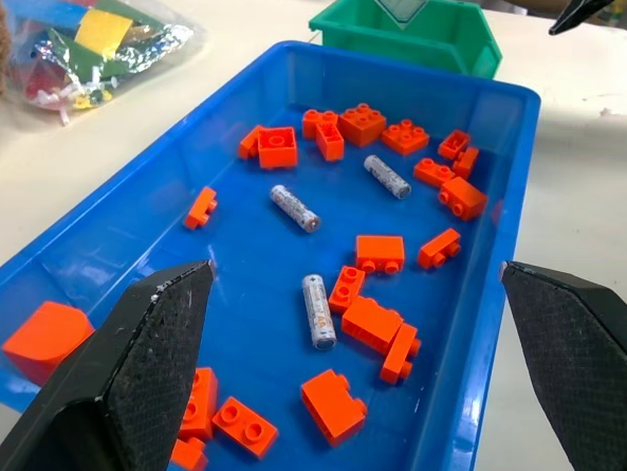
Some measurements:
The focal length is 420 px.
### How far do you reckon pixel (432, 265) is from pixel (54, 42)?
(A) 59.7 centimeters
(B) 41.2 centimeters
B

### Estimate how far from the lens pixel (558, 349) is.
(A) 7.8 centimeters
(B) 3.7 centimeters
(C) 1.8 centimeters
A

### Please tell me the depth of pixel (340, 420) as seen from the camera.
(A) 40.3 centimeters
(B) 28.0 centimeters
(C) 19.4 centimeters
C

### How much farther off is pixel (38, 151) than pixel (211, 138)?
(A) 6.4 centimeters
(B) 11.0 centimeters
A

